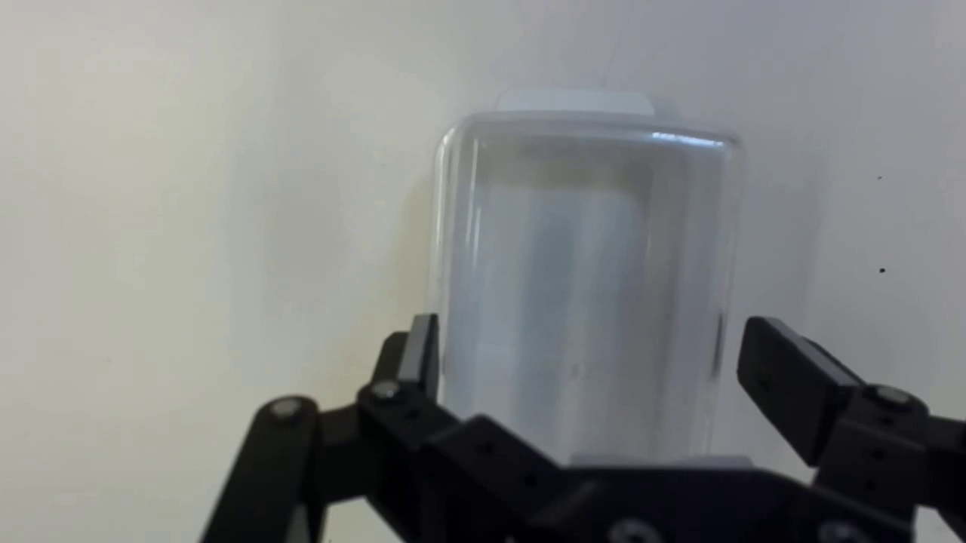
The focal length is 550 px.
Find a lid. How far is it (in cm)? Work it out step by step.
Position in the image: (589, 194)
Edges: (433, 269), (727, 285)
Apparent span = √((727 − 433)² + (285 − 269)²) = 294 px
Physical span ≈ 12.2 cm
Depth = focal length × physical span / apparent span = 550 × 12.2 / 294 = 22.8 cm
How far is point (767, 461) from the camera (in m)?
0.239
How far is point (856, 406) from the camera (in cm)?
11.3
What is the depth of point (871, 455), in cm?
9.2
